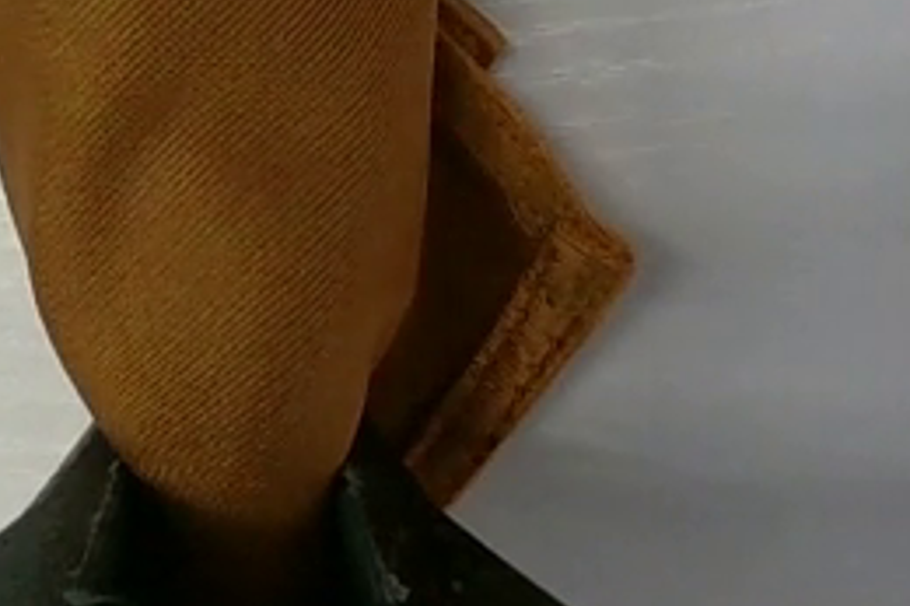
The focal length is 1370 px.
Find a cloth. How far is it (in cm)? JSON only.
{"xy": [302, 232], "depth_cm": 11.3}
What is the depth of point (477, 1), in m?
0.13
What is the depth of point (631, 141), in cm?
13.2
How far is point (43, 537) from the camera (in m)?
0.10
